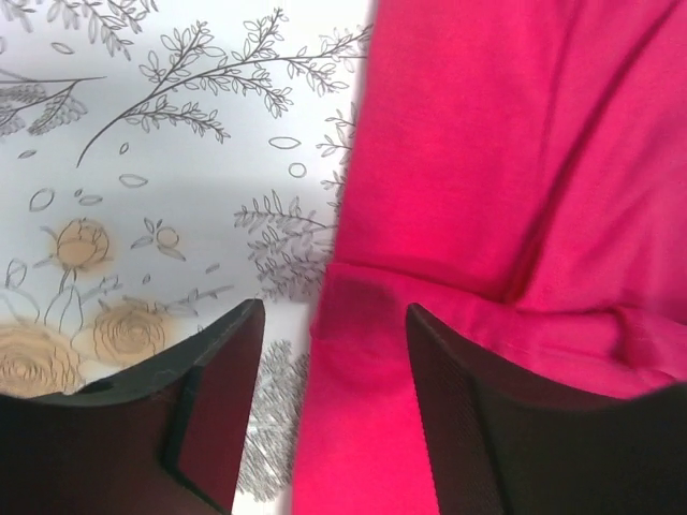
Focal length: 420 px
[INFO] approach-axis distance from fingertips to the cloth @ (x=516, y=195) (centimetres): 4.9
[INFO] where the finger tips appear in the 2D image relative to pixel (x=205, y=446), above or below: above
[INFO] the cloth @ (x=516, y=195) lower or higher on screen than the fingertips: higher
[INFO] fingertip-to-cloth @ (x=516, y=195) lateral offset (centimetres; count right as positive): 7.5
